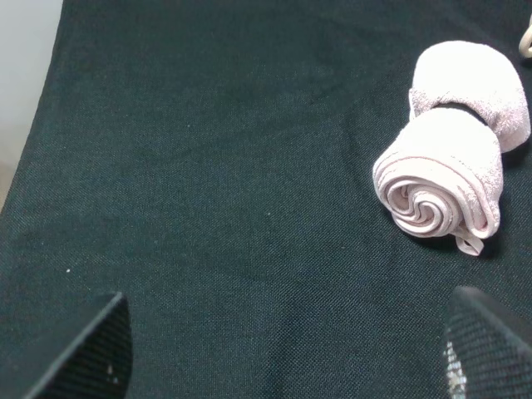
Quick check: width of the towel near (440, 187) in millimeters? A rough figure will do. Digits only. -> 97
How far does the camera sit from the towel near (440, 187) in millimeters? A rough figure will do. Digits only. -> 367
